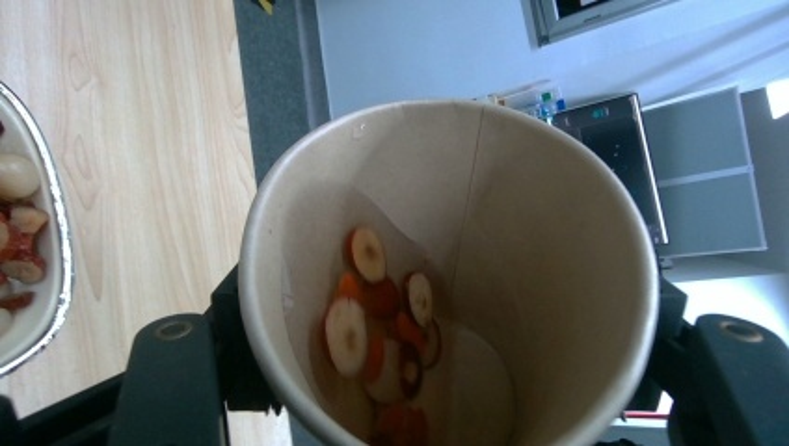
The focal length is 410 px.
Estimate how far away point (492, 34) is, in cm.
136.4
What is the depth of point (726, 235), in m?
1.639
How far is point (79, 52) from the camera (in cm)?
33.4
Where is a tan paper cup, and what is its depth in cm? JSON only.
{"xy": [499, 210], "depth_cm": 11.1}
